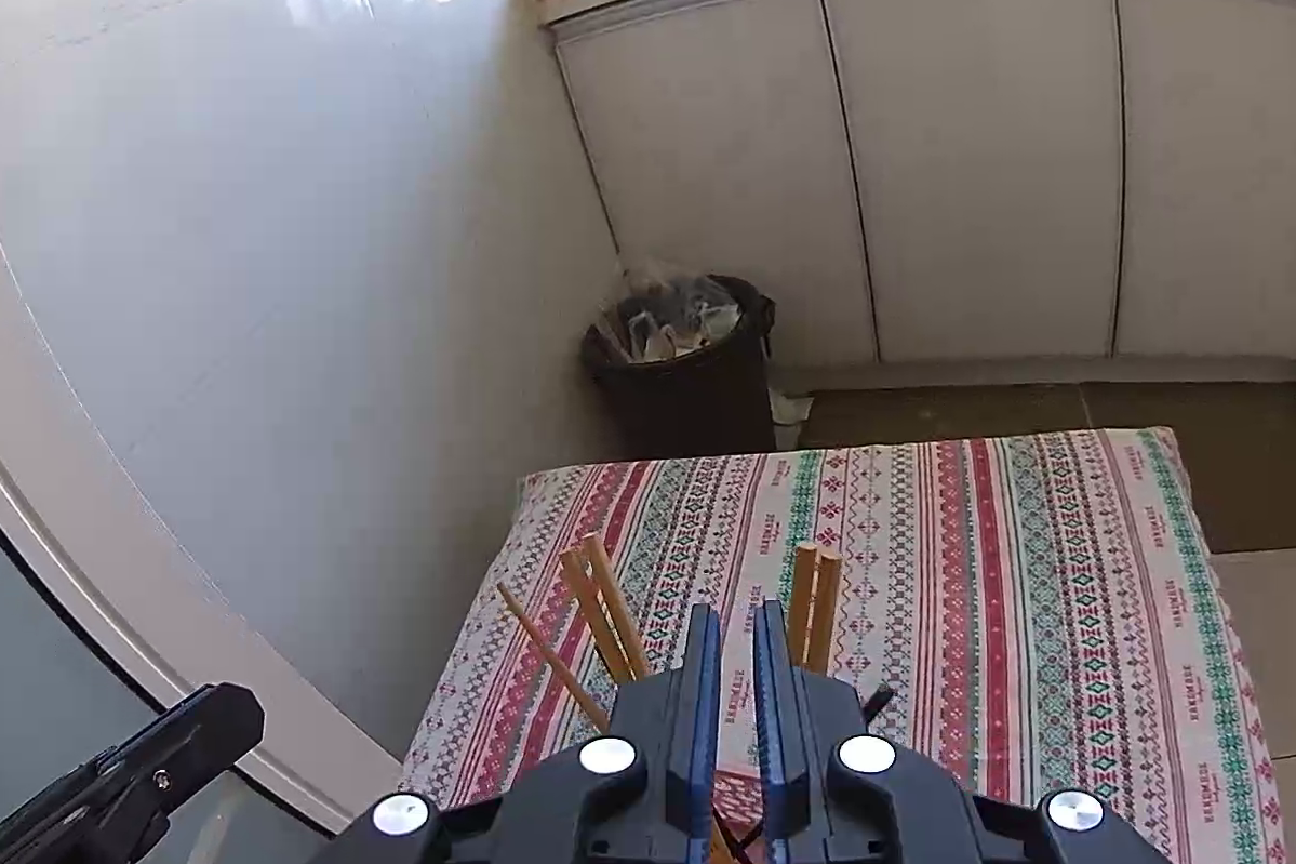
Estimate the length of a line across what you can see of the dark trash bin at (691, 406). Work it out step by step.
Actual size ~ 24.8 cm
Opposite edges: (588, 372), (765, 362)
Apparent size = sqrt((765 - 588)**2 + (372 - 362)**2) = 177 px
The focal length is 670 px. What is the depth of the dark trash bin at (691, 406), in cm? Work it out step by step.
Distance from the camera = focal length * actual size / apparent size = 670 * 24.8 / 177 = 93.9 cm
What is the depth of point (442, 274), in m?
0.654
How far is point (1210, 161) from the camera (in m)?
0.707
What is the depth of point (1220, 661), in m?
0.347
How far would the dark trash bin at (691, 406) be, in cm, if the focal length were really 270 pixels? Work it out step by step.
Distance from the camera = focal length * actual size / apparent size = 270 * 24.8 / 177 = 37.8 cm
